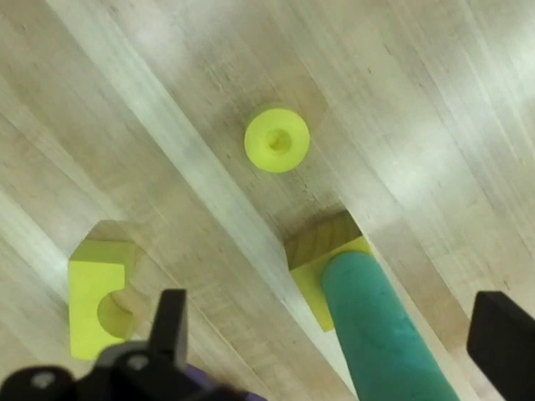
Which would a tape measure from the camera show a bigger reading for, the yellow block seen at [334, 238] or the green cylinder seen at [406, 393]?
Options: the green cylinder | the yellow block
the yellow block
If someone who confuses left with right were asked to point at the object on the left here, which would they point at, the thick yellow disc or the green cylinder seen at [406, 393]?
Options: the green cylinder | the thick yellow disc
the green cylinder
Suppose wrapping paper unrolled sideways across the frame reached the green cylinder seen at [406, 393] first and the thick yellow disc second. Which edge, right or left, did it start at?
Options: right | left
right
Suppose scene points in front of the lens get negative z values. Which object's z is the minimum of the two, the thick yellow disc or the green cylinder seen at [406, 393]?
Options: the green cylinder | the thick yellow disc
the thick yellow disc
